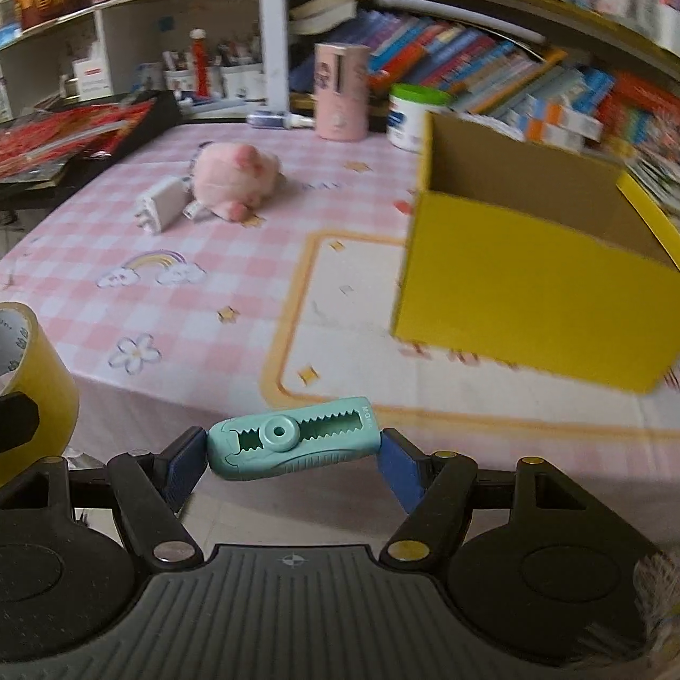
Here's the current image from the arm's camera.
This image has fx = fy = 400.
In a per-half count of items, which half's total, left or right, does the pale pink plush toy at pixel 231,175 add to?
Left
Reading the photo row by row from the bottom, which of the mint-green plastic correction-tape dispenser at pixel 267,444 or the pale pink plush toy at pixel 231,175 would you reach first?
The mint-green plastic correction-tape dispenser
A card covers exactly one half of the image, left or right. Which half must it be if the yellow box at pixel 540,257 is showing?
Left
